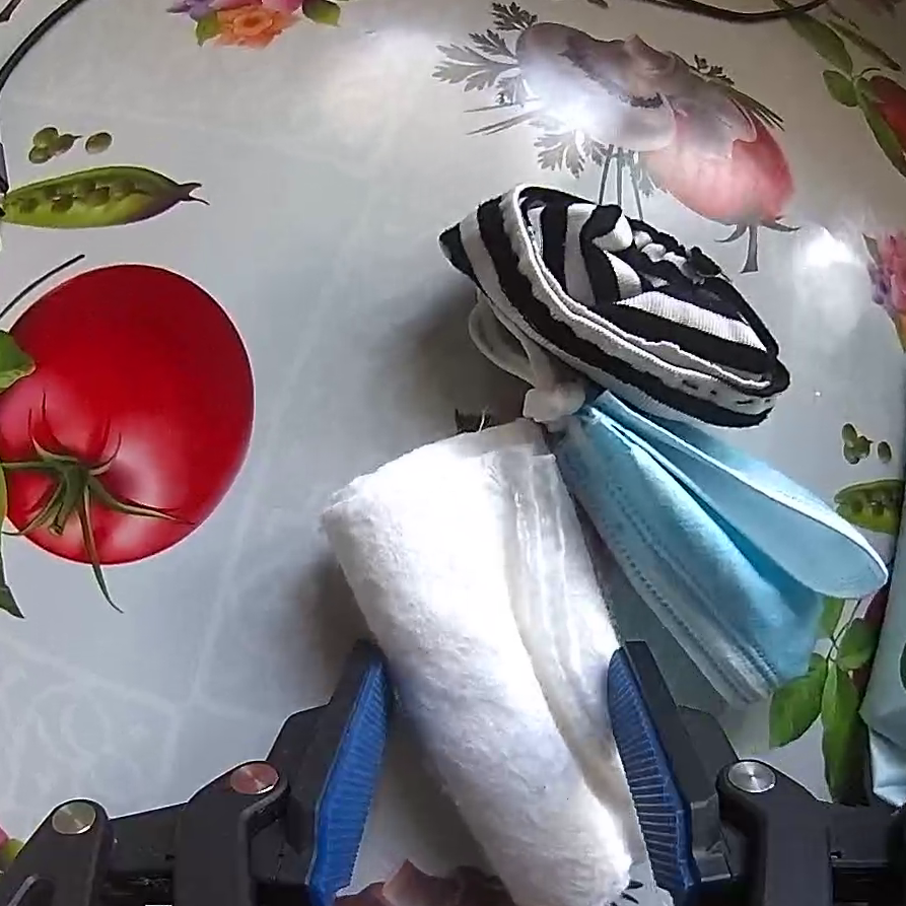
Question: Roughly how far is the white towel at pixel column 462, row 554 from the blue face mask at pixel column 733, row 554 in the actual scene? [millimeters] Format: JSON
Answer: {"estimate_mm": 58}

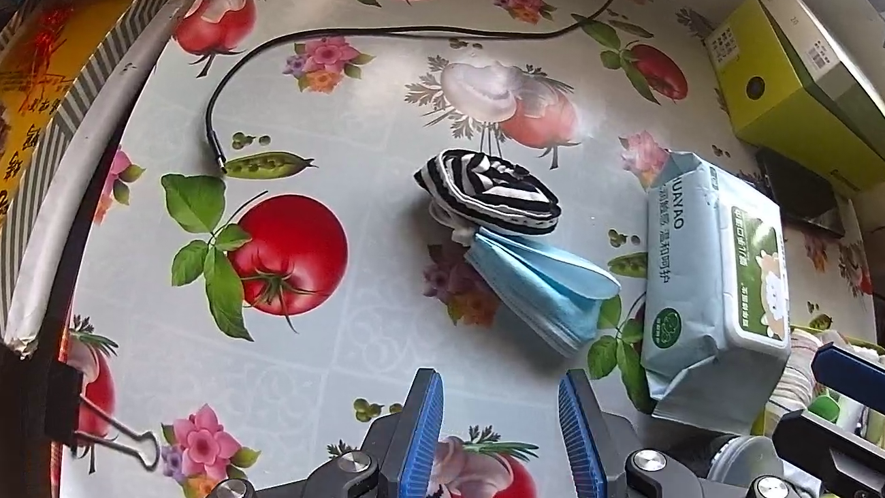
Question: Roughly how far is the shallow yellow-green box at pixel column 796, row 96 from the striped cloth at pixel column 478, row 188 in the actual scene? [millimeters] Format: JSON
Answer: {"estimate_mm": 316}

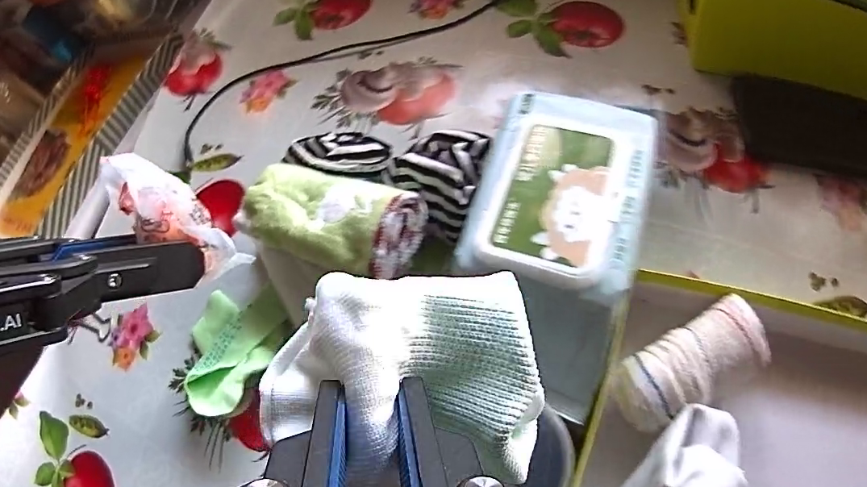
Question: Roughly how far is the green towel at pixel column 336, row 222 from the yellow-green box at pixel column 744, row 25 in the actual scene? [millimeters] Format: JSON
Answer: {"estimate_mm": 323}

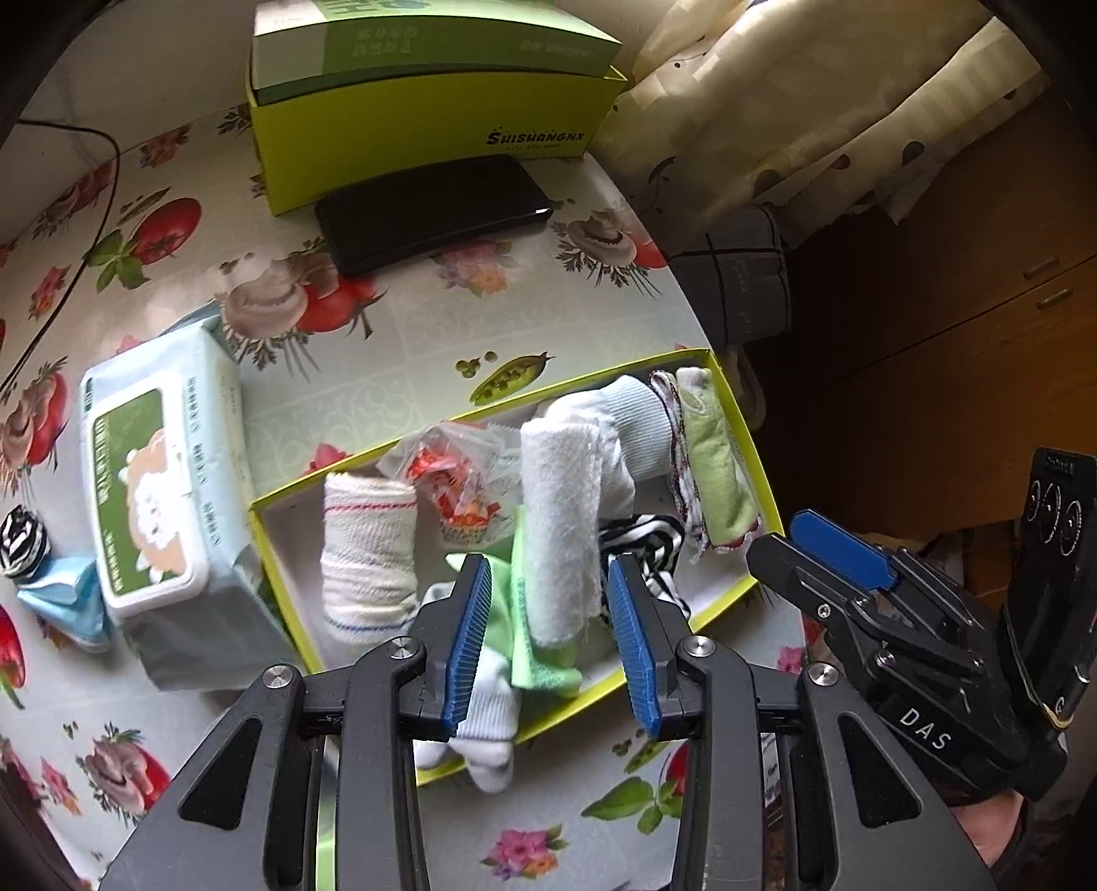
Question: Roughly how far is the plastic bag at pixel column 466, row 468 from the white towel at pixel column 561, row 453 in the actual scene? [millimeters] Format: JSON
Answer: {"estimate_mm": 44}

